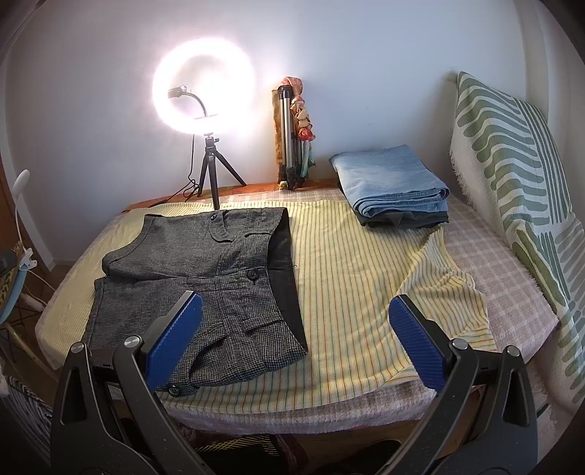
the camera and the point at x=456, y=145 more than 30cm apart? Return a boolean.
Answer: True
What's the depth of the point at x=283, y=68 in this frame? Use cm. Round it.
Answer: The depth is 49cm.
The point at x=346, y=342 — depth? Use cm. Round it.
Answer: I'd say 26cm.
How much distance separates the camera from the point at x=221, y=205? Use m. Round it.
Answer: About 0.60m.
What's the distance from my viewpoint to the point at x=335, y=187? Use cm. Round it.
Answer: Close to 64cm.
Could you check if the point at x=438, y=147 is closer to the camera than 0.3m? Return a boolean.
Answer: False
